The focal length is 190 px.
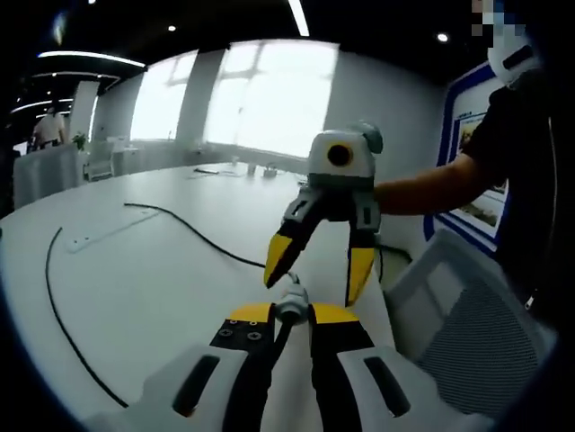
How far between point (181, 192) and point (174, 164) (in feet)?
8.06

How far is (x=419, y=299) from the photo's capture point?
0.24 meters

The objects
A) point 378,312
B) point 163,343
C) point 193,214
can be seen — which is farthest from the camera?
point 193,214

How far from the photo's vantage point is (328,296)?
28.9 centimetres

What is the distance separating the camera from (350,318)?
0.08 meters

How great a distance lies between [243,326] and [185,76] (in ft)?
12.69

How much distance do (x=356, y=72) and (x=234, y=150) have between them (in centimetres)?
201.3

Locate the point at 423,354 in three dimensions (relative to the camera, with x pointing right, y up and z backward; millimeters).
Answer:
(183, -187, -161)

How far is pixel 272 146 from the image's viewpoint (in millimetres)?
2421

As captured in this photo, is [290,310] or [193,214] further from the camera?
[193,214]

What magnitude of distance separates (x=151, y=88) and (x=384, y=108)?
439.6 centimetres

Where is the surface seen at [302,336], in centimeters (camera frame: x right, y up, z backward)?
(1.5, -14.9, -20.7)

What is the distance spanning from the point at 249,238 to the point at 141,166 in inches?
143.16

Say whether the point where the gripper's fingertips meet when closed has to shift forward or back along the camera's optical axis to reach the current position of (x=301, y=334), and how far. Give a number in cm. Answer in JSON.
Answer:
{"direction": "forward", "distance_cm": 9.3}

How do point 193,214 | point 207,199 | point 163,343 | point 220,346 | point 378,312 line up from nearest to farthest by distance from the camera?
1. point 220,346
2. point 163,343
3. point 378,312
4. point 193,214
5. point 207,199

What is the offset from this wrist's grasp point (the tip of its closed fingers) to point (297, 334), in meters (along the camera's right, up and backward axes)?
(0.006, -0.088, -0.093)

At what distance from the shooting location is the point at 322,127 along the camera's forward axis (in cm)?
216.9

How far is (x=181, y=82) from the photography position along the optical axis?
2.34 m

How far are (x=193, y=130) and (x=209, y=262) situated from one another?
301.2 centimetres

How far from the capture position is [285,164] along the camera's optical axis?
7.930ft

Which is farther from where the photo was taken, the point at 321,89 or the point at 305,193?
the point at 321,89

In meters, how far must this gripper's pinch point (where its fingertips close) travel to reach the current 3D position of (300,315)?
0.007

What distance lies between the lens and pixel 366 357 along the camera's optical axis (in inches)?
1.96

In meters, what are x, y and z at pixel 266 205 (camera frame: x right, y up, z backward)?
(-0.089, 0.046, -0.698)

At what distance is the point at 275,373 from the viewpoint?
14.9cm

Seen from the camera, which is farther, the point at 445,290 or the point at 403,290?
the point at 403,290

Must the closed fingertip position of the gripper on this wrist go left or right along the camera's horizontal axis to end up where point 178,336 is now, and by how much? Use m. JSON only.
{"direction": "left", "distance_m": 0.132}
